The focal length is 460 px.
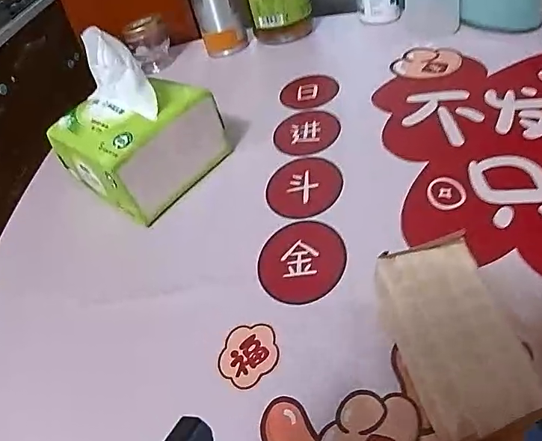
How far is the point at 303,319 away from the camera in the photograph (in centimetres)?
25.2

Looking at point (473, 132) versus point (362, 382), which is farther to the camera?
point (473, 132)

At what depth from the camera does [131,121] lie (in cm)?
32.0

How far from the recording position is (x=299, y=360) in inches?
9.24

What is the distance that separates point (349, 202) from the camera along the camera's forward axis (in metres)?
0.307

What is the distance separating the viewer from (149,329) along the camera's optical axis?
27.6cm

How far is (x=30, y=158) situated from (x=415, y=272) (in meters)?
1.464

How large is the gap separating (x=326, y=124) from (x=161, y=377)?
0.237 m

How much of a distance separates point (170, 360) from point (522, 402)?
192 millimetres

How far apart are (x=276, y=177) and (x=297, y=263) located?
0.086m

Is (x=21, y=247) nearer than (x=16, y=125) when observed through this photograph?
Yes

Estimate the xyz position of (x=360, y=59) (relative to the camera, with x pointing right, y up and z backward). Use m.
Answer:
(0.085, 0.168, -0.449)

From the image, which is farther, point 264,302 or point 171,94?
point 171,94

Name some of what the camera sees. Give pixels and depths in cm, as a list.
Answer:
- table mat [105,320]: 29.1 cm

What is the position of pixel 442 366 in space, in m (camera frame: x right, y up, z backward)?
(0.080, -0.068, -0.197)

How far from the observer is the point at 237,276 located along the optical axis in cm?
28.6

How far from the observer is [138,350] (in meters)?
0.268

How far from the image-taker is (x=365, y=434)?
198 mm
